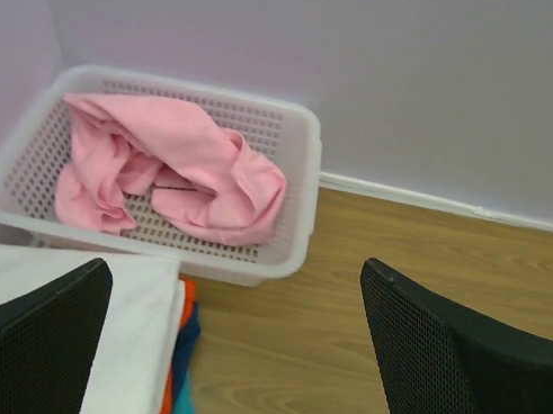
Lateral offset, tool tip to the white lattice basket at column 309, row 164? 0.07 m right
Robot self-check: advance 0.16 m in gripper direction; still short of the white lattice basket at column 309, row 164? Yes
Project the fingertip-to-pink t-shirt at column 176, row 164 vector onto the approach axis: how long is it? About 0.32 m
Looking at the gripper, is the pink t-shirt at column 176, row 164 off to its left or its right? Left
